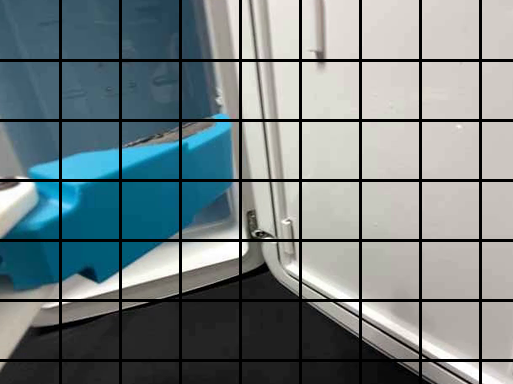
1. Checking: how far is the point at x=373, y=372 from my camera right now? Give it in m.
0.280 m.
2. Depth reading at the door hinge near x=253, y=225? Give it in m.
0.370 m.
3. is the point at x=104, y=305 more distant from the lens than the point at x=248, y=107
Yes.
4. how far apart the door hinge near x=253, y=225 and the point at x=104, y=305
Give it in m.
0.169 m.
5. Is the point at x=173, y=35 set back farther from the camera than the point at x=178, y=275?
Yes.
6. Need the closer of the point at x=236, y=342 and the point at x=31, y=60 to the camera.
The point at x=236, y=342.
